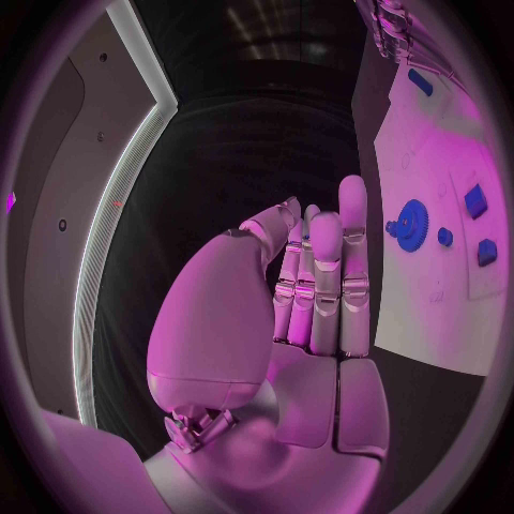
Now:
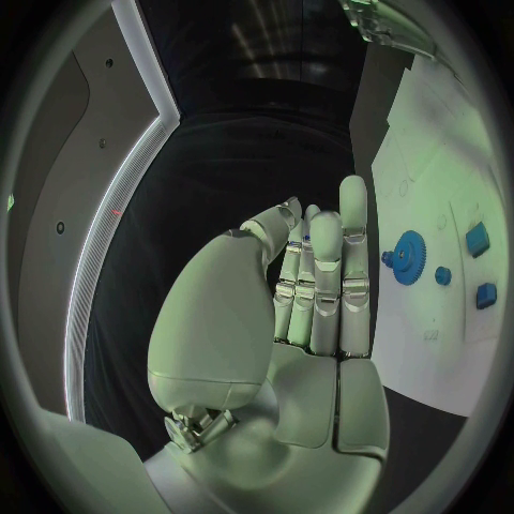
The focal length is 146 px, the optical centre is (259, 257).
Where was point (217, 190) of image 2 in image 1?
[219, 173]
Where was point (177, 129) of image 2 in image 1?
[175, 115]
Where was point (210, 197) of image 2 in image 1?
[212, 180]
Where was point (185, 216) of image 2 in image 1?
[188, 201]
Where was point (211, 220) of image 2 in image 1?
[214, 202]
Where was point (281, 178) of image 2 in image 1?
[283, 158]
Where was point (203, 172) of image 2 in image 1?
[204, 157]
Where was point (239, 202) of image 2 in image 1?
[241, 184]
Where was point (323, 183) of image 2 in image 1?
[326, 162]
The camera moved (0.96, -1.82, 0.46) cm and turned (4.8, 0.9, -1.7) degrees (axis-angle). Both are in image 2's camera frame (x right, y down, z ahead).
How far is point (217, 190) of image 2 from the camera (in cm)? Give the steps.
Same point in image 1: (219, 173)
Lens distortion: too large to triangulate
Depth ≈ 84.5 cm
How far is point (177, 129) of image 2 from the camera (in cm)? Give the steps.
Same point in image 1: (175, 115)
Lens distortion: too large to triangulate
Depth ≈ 131.9 cm
